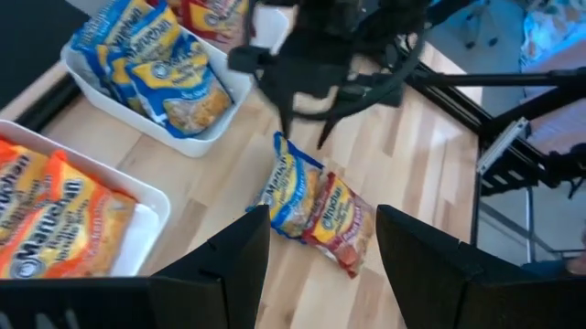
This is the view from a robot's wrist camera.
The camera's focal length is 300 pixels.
If the blue packet at (287, 193) and the orange packet at (64, 245) swapped places, which way would the orange packet at (64, 245) have to move across the image, left or right?
Options: left | right

right

Looking from the camera, where would a wedge on the blue packet at (287, 193) stop it from drifting sideways into the orange packet at (64, 245), left or right?
Options: left | right

left

If this photo were converted to a disparity image with closer points shown lighter, which would be darker, the blue packet at (287, 193) or the orange packet at (64, 245)?
Options: the blue packet | the orange packet

the blue packet

